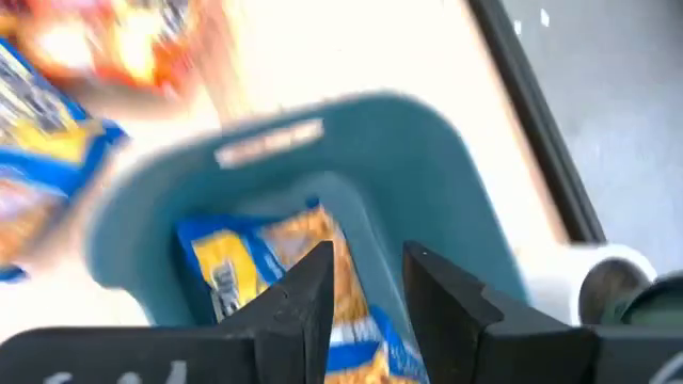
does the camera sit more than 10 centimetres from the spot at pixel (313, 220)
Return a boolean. true
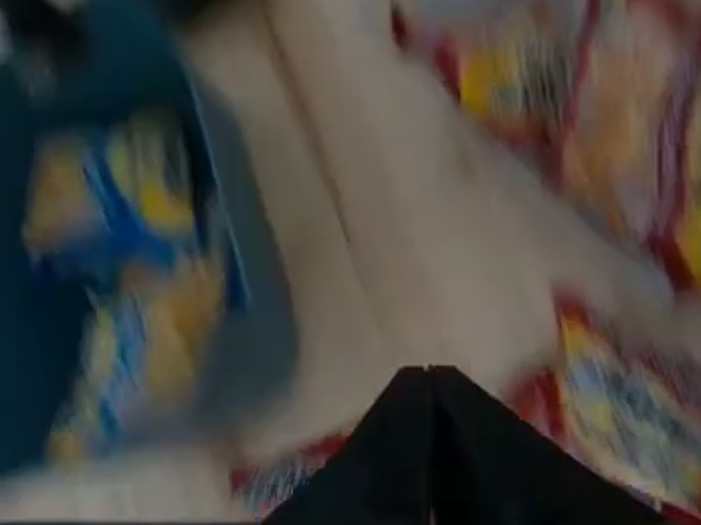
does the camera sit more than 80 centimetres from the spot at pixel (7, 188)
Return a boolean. false
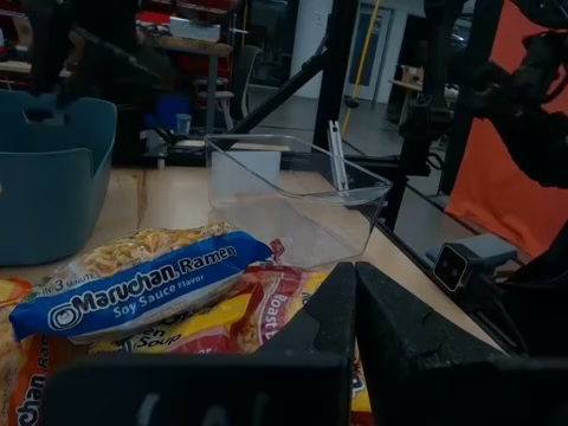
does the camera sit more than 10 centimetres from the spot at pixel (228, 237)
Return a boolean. true
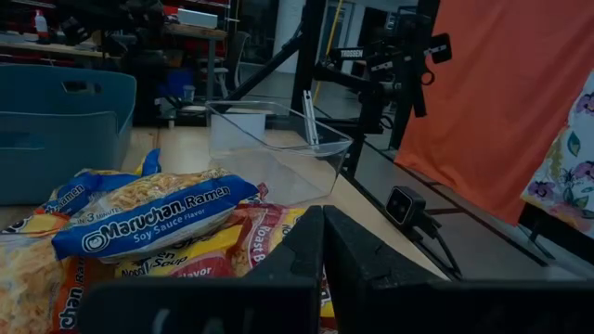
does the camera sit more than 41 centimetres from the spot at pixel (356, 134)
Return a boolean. true
